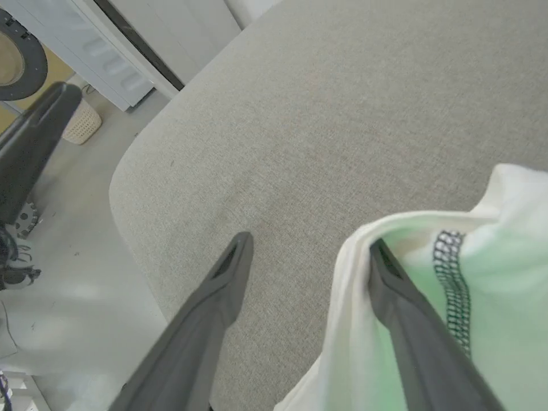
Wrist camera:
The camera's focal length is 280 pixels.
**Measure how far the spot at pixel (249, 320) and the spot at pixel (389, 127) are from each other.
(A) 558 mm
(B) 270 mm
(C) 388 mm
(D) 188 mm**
D

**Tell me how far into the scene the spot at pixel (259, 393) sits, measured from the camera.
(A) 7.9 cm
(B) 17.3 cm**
B

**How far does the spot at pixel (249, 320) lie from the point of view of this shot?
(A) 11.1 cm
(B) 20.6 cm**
B

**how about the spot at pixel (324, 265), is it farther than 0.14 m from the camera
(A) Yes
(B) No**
A

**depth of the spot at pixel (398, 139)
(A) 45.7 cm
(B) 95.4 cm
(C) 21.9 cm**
C

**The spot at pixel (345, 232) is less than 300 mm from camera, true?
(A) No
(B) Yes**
B

